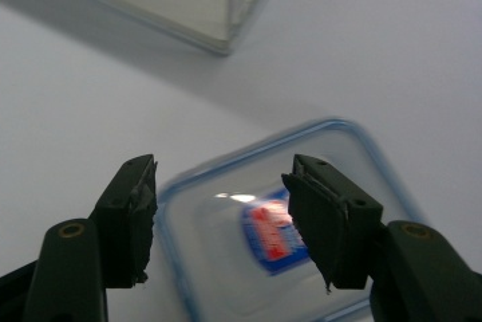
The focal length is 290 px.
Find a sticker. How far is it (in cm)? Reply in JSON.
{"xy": [279, 250], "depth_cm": 18.9}
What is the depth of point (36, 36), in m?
0.26
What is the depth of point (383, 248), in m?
0.07
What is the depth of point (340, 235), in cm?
7.2
